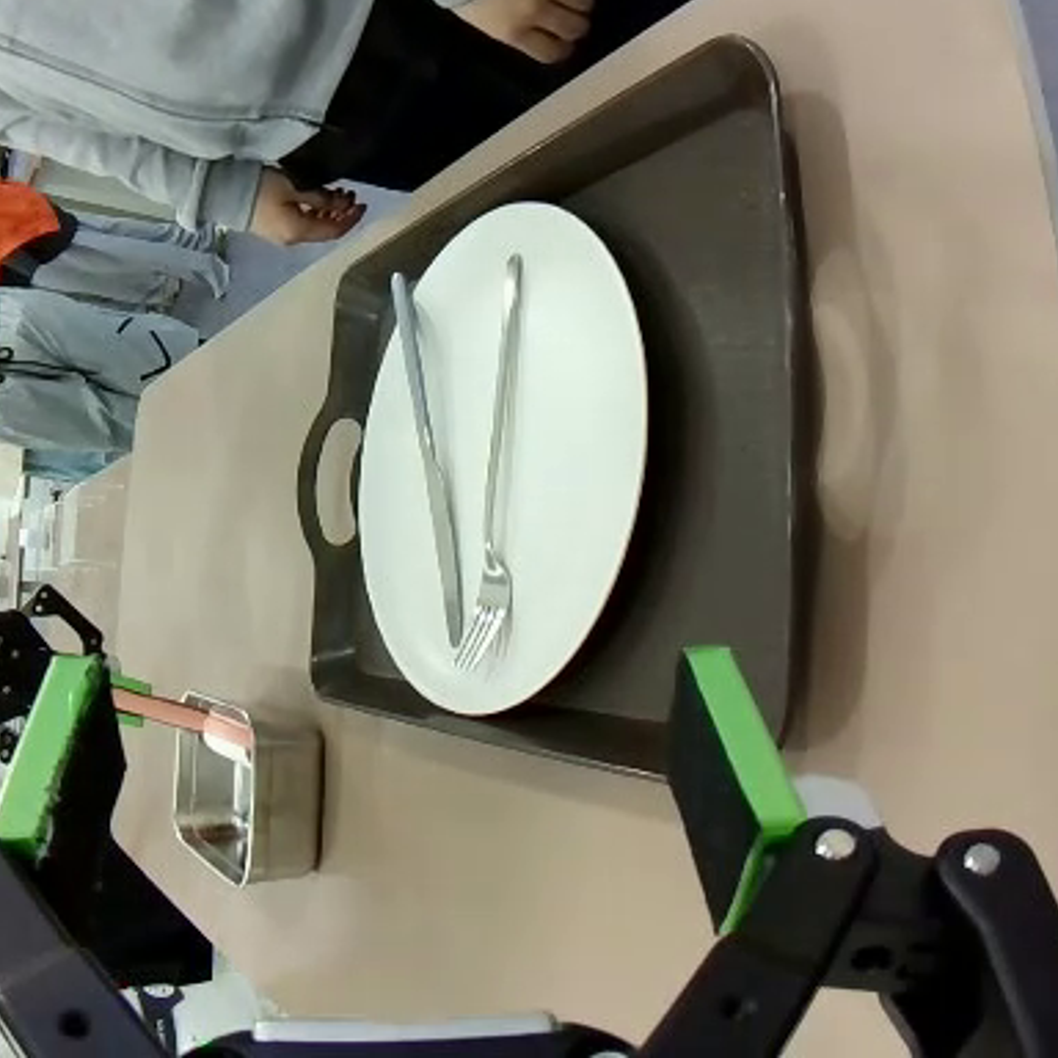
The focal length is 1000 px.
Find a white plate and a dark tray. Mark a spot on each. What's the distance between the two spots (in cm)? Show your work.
White plate: pixel (579, 431), depth ≈ 44.7 cm
Dark tray: pixel (676, 169), depth ≈ 43.8 cm
Gap in the image plane ≈ 12.8 cm
Depth gap = 44.7 − 43.8 = 0.9 cm
Total distance = √(gap in the image plane² + depth gap²) = √(12.8² + 0.9²) = 12.8 cm
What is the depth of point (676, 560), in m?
0.40
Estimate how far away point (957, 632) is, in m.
0.28
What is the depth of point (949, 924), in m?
0.08
